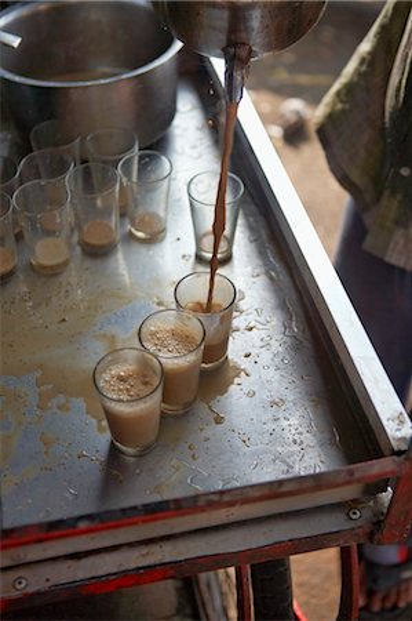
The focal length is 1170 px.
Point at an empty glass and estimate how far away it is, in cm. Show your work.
Position in the image: (46, 224)
Edge pixels: (37, 180), (54, 273)
Apparent size = sqrt((54 - 37)**2 + (273 - 180)**2) = 95 px
Physical size ~ 9.8 cm
Depth = focal length * physical size / apparent size = 1170 * 9.8 / 95 = 120.7 cm
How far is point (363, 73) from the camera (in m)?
1.368
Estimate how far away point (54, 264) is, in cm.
120.2
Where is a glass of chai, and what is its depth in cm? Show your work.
Position in the image: (131, 398)
Edge pixels: (124, 348), (138, 454)
Apparent size = sqrt((138 - 124)**2 + (454 - 348)**2) = 107 px
Physical size ~ 9.4 cm
Depth = focal length * physical size / apparent size = 1170 * 9.4 / 107 = 102.8 cm
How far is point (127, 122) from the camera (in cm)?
128.5
